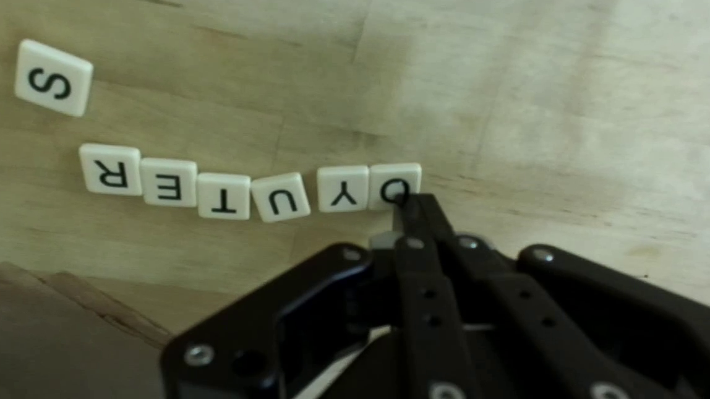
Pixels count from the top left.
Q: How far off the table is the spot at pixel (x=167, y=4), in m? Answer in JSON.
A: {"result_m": 0.000}
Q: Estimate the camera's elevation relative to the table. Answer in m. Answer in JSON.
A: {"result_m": 0.132}
